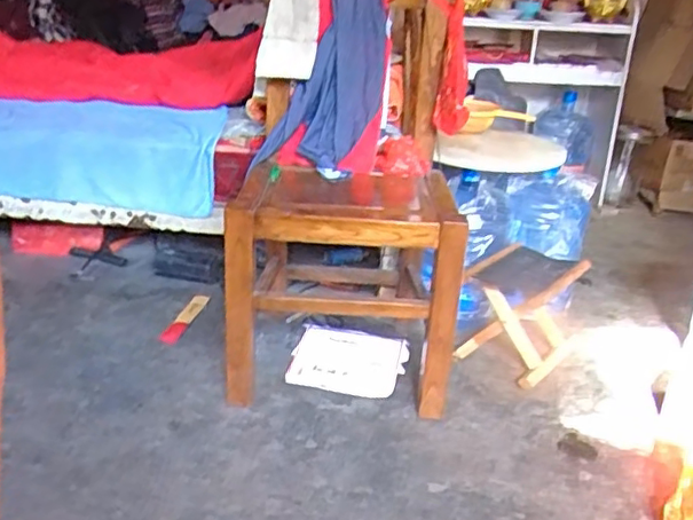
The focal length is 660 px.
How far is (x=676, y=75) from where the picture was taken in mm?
2240

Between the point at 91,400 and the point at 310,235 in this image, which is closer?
the point at 310,235

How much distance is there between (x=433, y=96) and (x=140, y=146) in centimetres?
77.6

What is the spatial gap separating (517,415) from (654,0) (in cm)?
156.5

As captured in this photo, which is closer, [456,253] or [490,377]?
[456,253]

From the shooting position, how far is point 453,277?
137.5 centimetres

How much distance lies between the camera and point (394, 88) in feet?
5.620

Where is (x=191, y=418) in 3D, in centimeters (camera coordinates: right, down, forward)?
(-34.2, 35.1, 146.4)

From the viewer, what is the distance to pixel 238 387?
1465 millimetres

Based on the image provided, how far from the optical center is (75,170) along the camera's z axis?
1777 millimetres

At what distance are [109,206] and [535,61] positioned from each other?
169.1 centimetres

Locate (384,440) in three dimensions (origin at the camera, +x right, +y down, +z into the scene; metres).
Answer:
(0.081, 0.385, 1.411)

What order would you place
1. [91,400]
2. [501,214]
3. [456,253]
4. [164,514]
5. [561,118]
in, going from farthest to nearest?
[561,118]
[501,214]
[91,400]
[456,253]
[164,514]

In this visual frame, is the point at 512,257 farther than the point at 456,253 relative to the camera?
Yes

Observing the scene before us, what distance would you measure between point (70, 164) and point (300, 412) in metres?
0.925

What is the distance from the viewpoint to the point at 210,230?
5.779 ft

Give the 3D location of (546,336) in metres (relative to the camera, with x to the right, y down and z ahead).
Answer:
(0.562, 0.213, 1.851)

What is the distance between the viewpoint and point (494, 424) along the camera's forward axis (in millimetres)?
1473

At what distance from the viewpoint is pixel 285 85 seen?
1.498 meters

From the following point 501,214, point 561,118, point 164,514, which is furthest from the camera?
point 561,118

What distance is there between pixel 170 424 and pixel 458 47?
1.077 m

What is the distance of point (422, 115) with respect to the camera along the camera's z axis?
5.129 ft

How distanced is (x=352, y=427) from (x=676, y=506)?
638 millimetres
